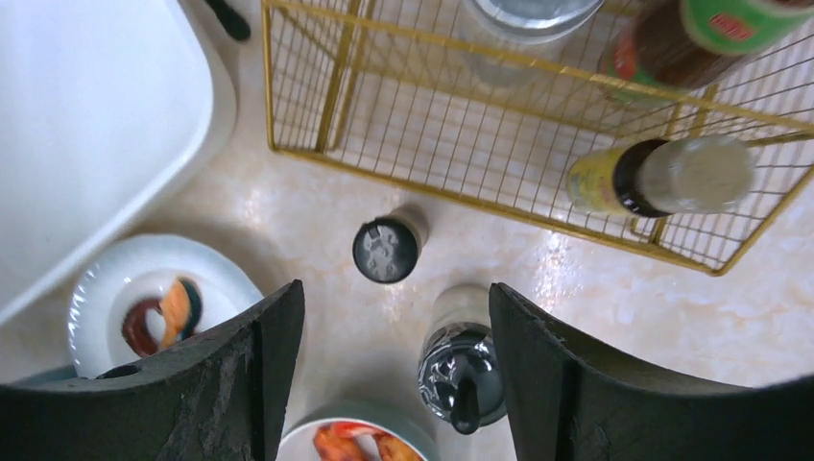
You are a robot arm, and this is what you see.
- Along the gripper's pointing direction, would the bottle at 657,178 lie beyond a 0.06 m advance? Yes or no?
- no
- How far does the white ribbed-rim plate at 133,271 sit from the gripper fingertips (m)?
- Something like 0.321 m.
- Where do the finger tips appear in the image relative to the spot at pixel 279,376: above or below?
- The finger tips appear above the spot at pixel 279,376 in the image.
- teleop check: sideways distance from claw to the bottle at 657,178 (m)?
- Best guess: 0.101 m right.
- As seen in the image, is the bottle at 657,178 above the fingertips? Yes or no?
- Yes.
